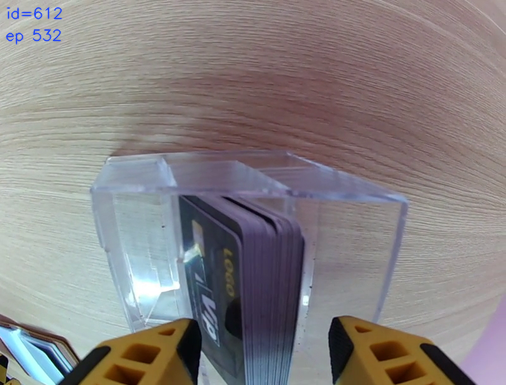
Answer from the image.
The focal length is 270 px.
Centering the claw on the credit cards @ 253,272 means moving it 0cm left and 3cm up.
